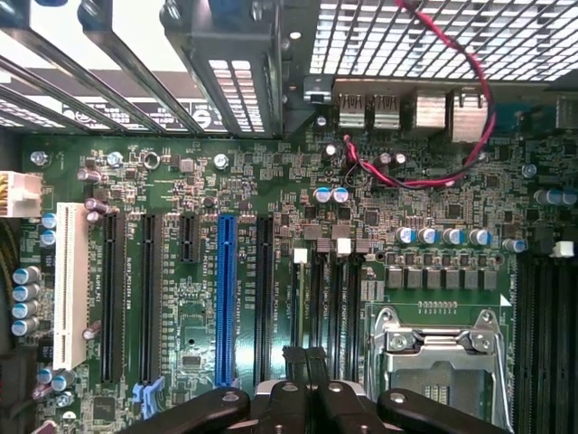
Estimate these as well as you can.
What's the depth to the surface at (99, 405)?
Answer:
194 millimeters
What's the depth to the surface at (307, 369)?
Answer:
130 millimeters
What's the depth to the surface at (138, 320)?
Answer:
194 millimeters
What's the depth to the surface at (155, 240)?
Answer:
194 millimeters
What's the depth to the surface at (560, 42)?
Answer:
126 millimeters
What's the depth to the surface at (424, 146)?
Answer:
197 millimeters
